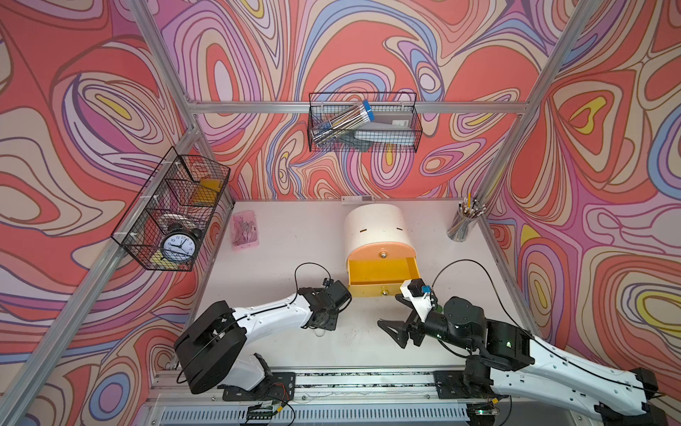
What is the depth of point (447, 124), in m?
0.995
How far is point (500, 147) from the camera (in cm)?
105.6
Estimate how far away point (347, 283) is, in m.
0.770
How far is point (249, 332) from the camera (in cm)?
45.4
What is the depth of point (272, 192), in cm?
123.6
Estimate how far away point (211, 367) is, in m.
0.413
